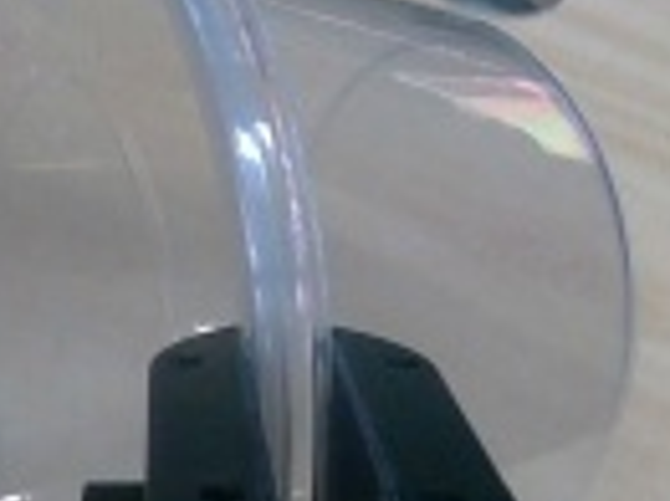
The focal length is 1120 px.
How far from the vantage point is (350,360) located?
102 mm

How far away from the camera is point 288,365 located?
98 millimetres

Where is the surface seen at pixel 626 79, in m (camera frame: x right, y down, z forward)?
(0.079, -0.046, 0.330)

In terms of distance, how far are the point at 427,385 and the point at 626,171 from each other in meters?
0.219

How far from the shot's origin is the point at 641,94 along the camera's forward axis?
326 millimetres

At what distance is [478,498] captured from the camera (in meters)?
0.079

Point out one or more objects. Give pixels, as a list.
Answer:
- clear plastic cup (447, 201)

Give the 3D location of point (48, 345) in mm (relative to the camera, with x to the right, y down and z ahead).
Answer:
(-52, 17, 198)

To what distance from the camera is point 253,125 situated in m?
0.100

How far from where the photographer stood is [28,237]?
20.0 centimetres

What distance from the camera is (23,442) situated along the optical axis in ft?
0.647

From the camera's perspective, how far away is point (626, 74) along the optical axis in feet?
1.090
